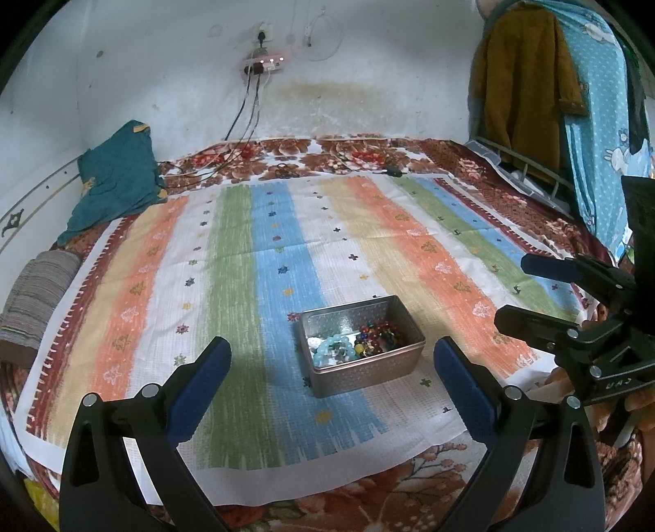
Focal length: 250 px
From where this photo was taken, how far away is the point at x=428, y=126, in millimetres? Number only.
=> 1136
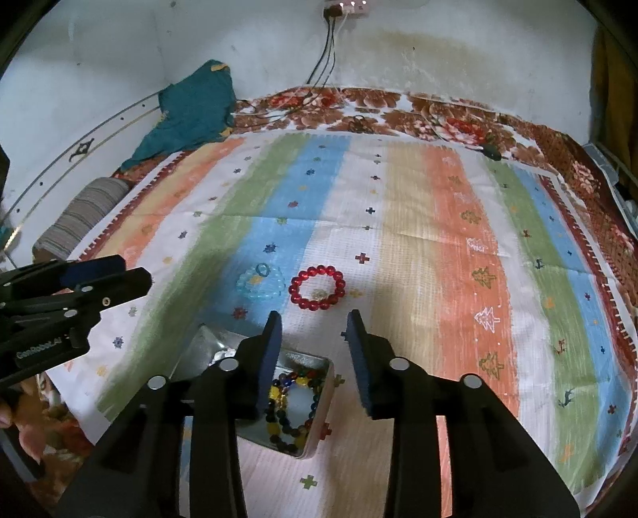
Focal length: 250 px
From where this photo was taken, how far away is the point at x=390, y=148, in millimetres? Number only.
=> 577
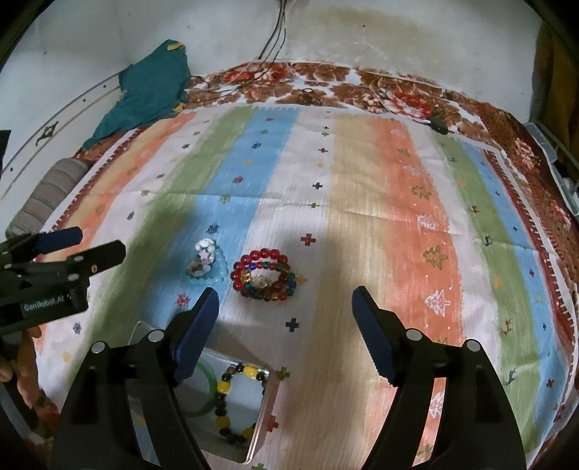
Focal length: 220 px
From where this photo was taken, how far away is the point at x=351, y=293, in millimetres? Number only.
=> 251
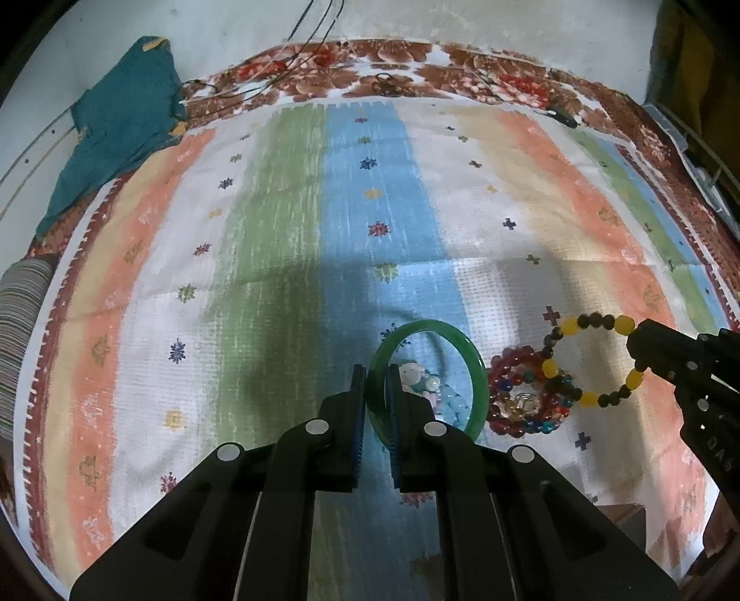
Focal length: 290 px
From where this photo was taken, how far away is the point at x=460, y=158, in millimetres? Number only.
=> 334
